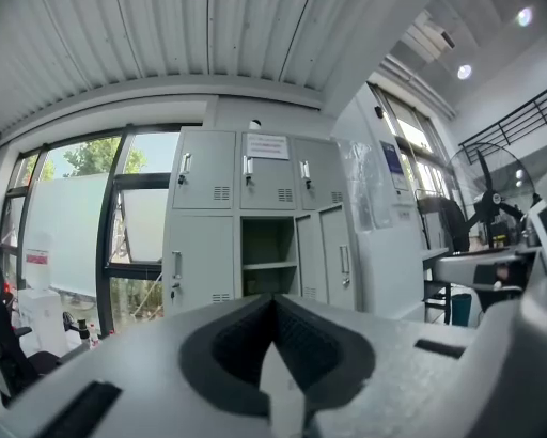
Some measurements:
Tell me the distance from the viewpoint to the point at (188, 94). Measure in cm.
122.7 cm

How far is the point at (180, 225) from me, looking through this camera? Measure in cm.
60.7 cm

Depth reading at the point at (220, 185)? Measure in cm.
68.3 cm

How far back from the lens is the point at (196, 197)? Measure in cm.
64.7 cm

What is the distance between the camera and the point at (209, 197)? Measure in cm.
66.2 cm

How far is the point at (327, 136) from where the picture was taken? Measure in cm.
151.1 cm

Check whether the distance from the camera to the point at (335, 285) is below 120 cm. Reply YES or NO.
YES

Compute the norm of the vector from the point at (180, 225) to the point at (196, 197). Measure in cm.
13.9 cm

